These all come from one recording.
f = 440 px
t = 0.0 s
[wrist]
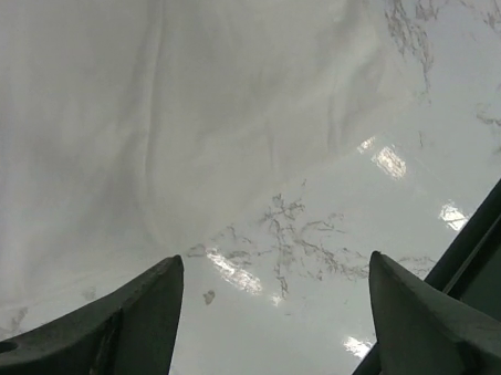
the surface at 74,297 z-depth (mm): 285
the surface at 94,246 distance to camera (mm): 281
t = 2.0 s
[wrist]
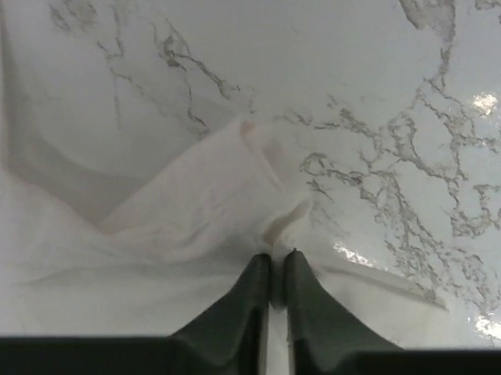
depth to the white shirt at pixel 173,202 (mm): 144
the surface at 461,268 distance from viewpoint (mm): 149
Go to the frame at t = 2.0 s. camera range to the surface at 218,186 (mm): 141
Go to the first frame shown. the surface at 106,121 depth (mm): 269
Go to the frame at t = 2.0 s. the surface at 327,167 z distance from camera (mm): 141
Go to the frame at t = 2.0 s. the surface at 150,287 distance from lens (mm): 154
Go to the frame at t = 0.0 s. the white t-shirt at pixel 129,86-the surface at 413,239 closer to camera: white t-shirt at pixel 129,86
